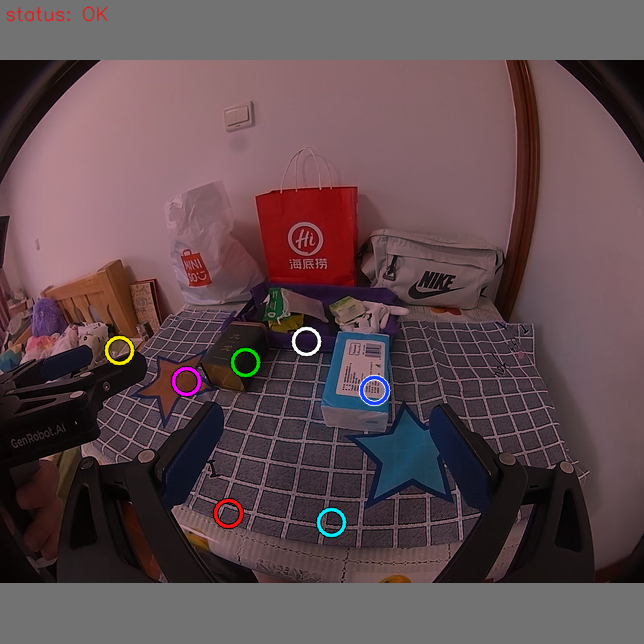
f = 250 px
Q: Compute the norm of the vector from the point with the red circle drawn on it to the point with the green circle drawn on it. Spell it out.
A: Twenty-four centimetres.
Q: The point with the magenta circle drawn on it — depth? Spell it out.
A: Forty-two centimetres.
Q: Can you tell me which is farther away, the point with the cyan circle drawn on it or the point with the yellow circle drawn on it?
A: The point with the yellow circle drawn on it.
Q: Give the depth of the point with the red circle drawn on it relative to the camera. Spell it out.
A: Twenty-three centimetres.
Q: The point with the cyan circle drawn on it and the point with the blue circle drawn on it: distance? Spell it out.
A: Eighteen centimetres.
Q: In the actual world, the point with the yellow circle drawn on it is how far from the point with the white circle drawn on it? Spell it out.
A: One hundred one centimetres.
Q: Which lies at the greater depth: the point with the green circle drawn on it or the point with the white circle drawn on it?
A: The point with the white circle drawn on it.
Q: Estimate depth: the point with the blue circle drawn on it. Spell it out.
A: Thirty-three centimetres.
